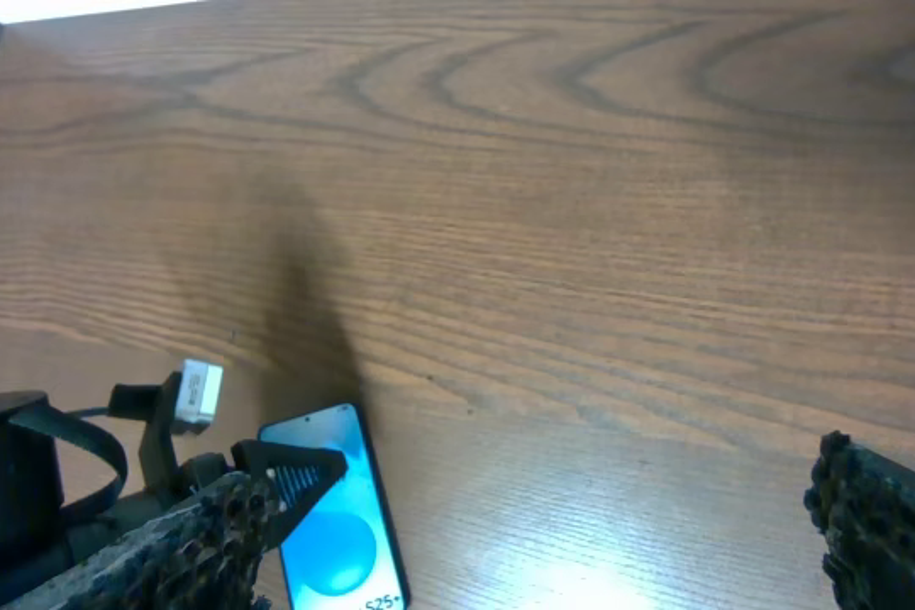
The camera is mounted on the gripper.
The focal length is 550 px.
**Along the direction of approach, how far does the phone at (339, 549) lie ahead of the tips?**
Looks like 19.8 cm.

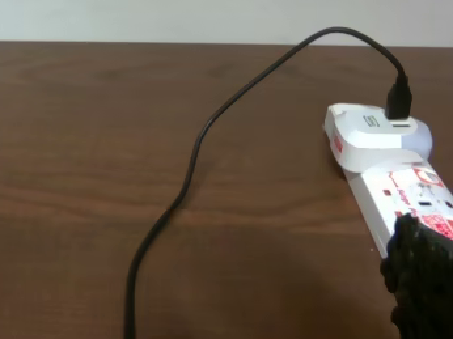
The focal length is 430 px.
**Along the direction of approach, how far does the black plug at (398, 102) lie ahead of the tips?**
Looks like 22.8 cm.

